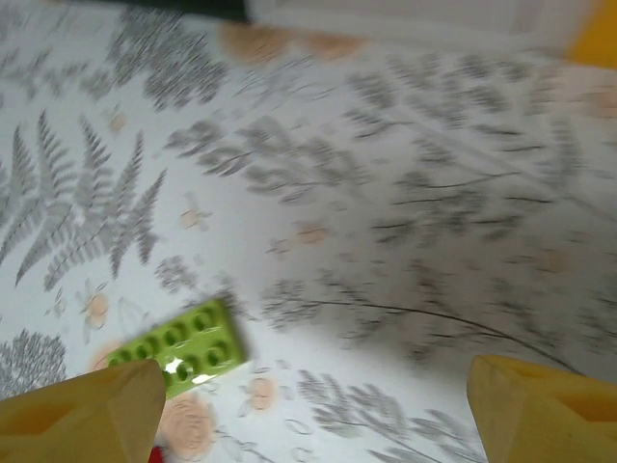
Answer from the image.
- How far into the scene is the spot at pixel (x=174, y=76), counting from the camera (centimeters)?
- Estimated at 20.1 centimeters.
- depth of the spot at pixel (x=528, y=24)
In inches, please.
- 4.9 inches.
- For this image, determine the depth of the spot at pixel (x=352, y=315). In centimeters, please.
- Depth: 16.2 centimeters.
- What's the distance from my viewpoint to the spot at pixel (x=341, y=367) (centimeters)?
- Approximately 16.0 centimeters.
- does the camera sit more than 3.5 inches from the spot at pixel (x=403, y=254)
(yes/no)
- Yes.
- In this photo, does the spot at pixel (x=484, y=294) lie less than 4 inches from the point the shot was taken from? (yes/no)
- No.
